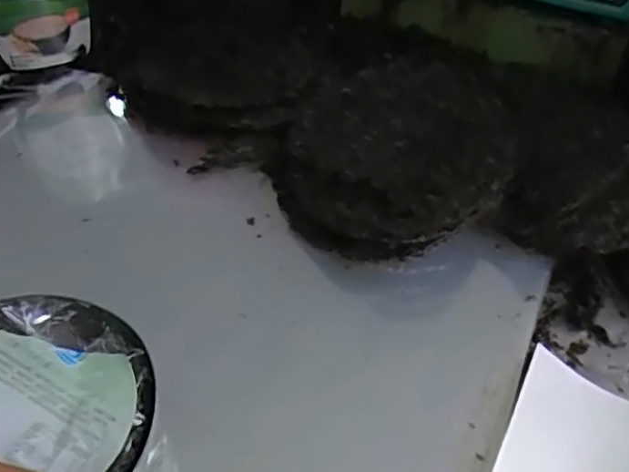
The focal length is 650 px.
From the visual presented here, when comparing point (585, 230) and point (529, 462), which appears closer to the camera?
point (529, 462)

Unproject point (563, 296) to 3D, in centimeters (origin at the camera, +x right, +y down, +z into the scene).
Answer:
(22.4, 5.4, 58.2)

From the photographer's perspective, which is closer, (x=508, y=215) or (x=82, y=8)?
(x=508, y=215)

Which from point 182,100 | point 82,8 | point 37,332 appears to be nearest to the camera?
point 37,332

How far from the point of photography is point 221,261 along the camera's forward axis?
56.7 centimetres

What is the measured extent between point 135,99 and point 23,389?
0.35 m

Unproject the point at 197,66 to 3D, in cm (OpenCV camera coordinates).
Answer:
(-12.4, -18.0, 68.7)

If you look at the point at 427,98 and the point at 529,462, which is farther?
the point at 427,98

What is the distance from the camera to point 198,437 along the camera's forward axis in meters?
0.45

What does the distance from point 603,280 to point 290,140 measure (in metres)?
0.31

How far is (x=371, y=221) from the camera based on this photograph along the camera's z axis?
0.54 metres

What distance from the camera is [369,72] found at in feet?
2.19

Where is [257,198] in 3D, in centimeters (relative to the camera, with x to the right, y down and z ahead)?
(-5.5, -3.6, 61.9)

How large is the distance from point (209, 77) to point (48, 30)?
0.702ft

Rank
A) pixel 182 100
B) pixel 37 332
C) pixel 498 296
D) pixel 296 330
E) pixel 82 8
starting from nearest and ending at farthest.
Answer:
pixel 37 332, pixel 296 330, pixel 498 296, pixel 182 100, pixel 82 8

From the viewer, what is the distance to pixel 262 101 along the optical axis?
664 mm

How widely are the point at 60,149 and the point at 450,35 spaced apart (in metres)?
0.50

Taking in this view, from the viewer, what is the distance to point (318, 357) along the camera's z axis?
0.50 metres

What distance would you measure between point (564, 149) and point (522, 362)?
0.20m

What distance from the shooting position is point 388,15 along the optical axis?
2.631 ft

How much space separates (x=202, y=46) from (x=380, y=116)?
28.2 centimetres

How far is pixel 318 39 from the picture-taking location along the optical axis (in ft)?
2.69

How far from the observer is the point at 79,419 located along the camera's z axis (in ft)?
1.30
